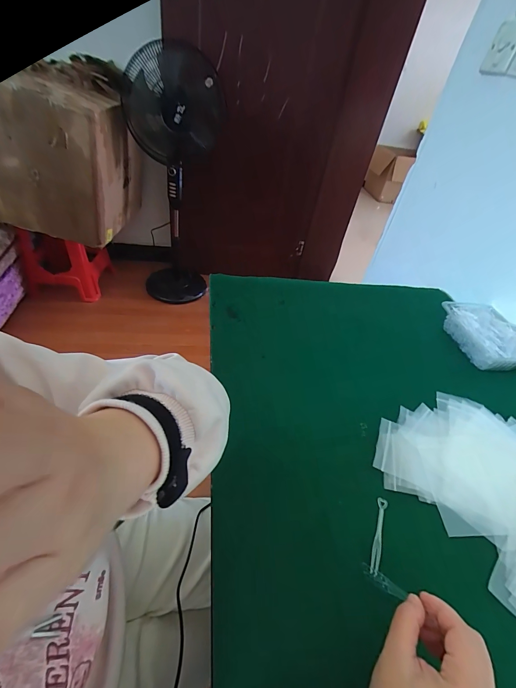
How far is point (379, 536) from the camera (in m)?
0.365
